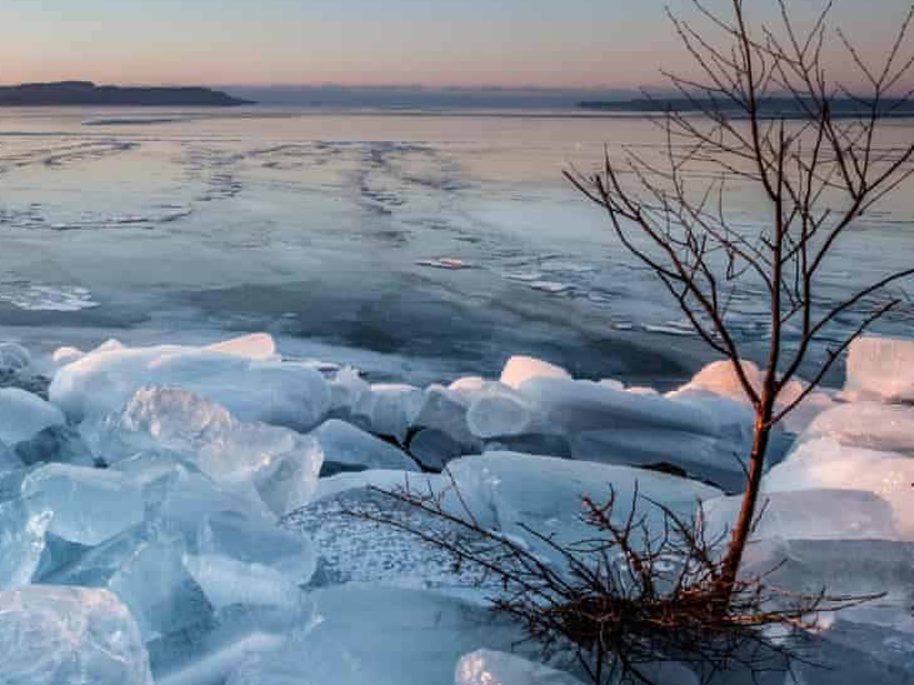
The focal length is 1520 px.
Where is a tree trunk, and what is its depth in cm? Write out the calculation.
Pixel: (749, 498)
Endpoints: (727, 600), (765, 394)
Apparent span = sqrt((765 - 727)**2 + (600 - 394)**2) = 209 px
True span ~ 36.5 cm
Distance = focal length * true span / apparent span = 1520 * 36.5 / 209 = 265.5 cm
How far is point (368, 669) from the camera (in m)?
2.622
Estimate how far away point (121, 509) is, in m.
3.025
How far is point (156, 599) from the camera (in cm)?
280.2
